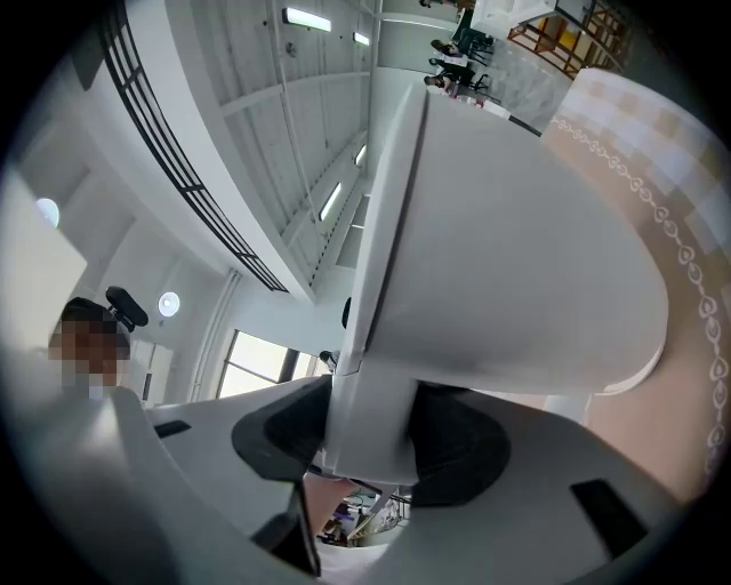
> Depth of the spot at [320, 255] from the viewer?
435 centimetres
> Range to the spot at [338, 147]?
350 centimetres
> How far apart are the spot at [320, 255] and the spot at [286, 176] in real space, point to point?
230 centimetres
> Hey, which is nearer the camera, the spot at [286, 176] or the spot at [247, 303]?
the spot at [286, 176]
